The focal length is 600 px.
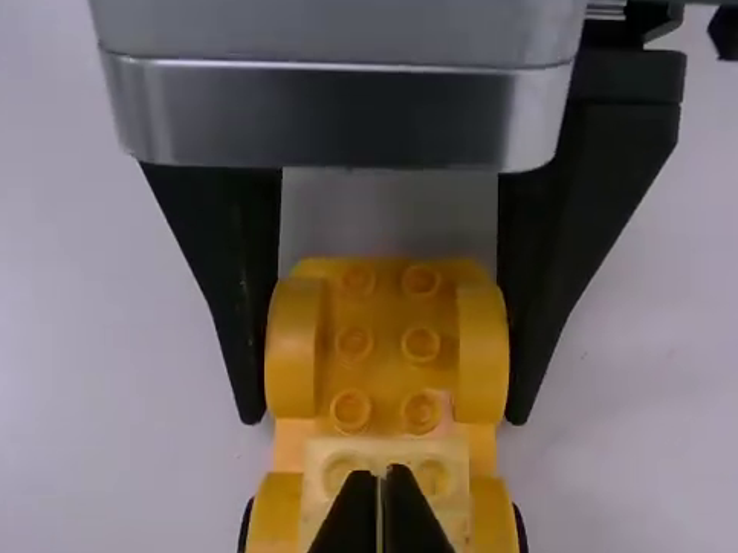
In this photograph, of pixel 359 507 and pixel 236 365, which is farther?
pixel 236 365

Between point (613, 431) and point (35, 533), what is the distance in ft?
0.495

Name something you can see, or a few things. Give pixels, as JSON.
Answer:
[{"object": "pale block", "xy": [341, 463]}]

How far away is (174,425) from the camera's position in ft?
0.526

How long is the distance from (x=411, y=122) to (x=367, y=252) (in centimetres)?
10.4

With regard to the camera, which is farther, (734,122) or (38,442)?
(734,122)

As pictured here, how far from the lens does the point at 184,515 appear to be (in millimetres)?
152

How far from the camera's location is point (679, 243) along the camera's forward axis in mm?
172

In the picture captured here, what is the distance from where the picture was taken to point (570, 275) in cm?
12.2

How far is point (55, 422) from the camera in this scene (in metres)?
0.162

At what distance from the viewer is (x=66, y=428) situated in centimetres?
16.2

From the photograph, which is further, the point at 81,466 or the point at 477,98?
the point at 81,466

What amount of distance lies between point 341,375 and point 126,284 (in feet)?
0.249

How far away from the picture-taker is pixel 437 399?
14.1cm

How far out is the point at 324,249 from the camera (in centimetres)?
17.8

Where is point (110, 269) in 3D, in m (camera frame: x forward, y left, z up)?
(0.179, 0.077, 0.002)

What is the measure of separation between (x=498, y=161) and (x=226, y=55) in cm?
3.5

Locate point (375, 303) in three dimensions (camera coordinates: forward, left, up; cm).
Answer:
(14.9, -0.2, -0.7)
